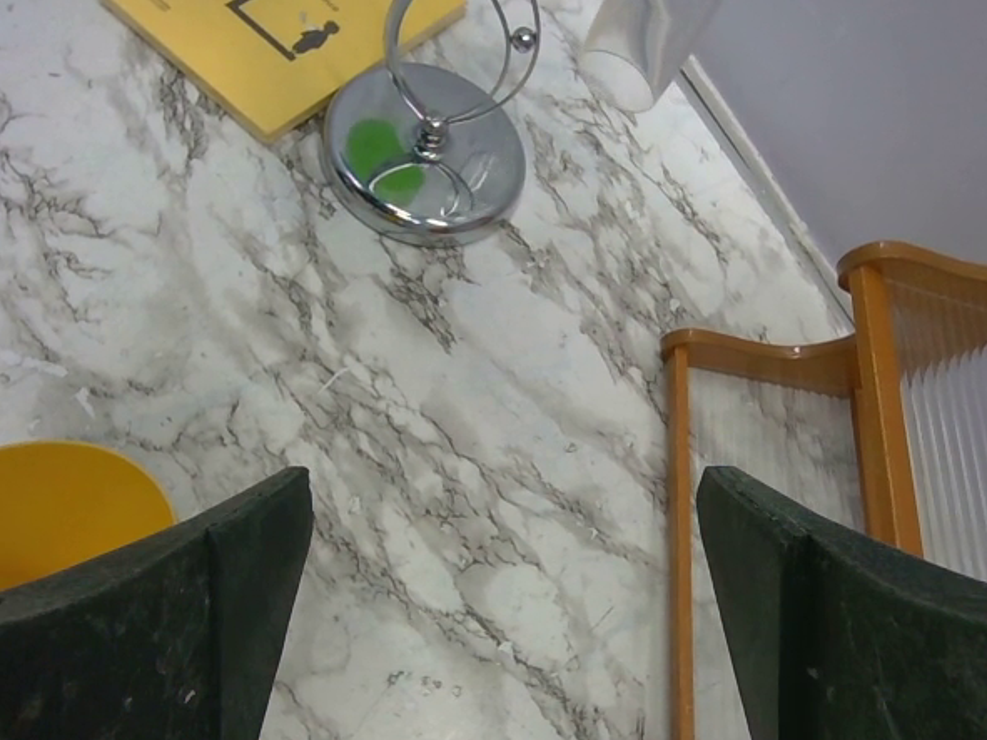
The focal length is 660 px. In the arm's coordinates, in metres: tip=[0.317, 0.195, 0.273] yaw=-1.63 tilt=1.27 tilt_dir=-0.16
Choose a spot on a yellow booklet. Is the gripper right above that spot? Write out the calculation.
Yellow booklet: pixel (271, 55)
Where the gripper would land: (373, 587)
Offset right in the picture ≈ -0.101 m
Offset up in the picture ≈ 0.351 m
Picture right, in the arm's axes = (cos(yaw), sin(yaw)) = (cos(-1.63), sin(-1.63)) = (-0.059, -0.998)
Picture up, in the arm's axes = (-sin(yaw), cos(yaw)) = (0.998, -0.059)
Move = offset right * picture right + offset up * picture up = -0.101 * (-0.059, -0.998) + 0.351 * (0.998, -0.059) = (0.356, 0.080) m
Target = tip + move = (0.317, 0.195) + (0.356, 0.080) = (0.673, 0.275) m
Length of the move = sqrt(0.356^2 + 0.080^2) = 0.365 m
Lined up (within 0.02 m)? 0.365 >= 0.02, so no
